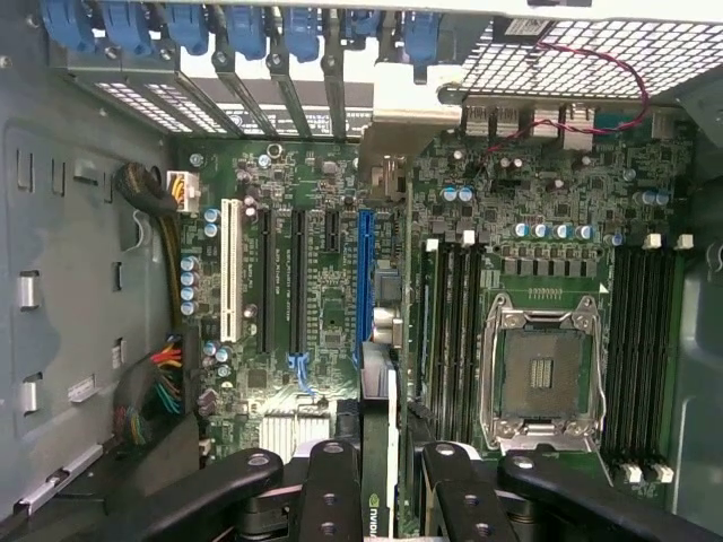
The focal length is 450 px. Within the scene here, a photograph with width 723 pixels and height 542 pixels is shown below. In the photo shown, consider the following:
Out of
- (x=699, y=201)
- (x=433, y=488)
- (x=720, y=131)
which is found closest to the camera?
(x=433, y=488)

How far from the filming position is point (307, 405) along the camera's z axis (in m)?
0.284

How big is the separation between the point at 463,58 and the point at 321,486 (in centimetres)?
17.8

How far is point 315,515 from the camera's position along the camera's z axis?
0.079 metres

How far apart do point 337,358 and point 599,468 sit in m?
0.185

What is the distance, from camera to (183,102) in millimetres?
202

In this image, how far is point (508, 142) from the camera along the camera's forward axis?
0.269 meters

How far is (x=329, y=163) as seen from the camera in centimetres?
27.4

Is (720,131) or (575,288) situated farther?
(575,288)

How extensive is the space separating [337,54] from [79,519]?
7.77 inches

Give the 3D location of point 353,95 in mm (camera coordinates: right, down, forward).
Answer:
(-3, -78, 191)

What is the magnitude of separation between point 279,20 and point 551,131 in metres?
0.163

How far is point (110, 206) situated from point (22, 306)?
0.233ft

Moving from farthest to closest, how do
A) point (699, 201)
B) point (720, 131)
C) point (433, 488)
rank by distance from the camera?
point (699, 201) → point (720, 131) → point (433, 488)

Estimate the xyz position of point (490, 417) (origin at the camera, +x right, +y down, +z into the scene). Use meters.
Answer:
(0.084, 0.091, 0.286)

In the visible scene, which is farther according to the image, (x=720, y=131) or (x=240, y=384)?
(x=240, y=384)

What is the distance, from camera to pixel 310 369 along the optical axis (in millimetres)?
283

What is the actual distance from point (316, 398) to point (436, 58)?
0.679ft

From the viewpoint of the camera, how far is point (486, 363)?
284 millimetres

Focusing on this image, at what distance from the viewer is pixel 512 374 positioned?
0.933ft

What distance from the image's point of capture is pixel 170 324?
11.00 inches

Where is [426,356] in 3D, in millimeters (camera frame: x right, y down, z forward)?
(42, 51, 282)
